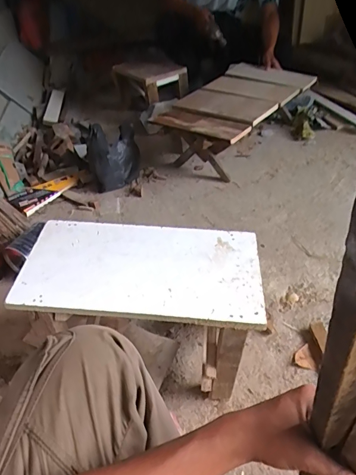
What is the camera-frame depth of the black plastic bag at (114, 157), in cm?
136.2
